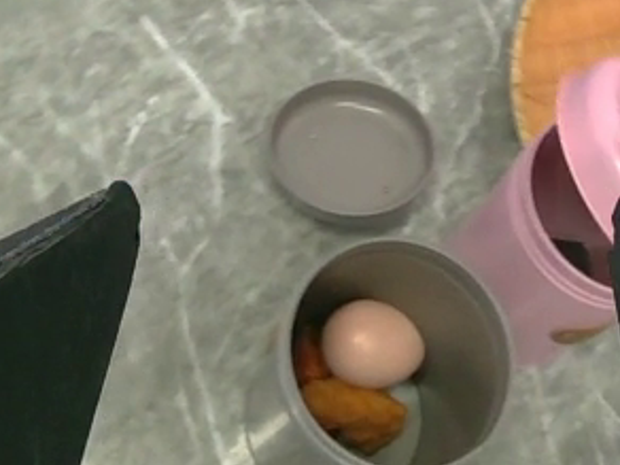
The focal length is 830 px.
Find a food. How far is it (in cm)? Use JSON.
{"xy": [372, 342], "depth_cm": 44.1}
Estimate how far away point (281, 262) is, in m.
0.529
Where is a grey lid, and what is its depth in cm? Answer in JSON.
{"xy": [349, 139], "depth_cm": 57.8}
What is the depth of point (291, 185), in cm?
54.3
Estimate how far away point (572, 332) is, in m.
0.457
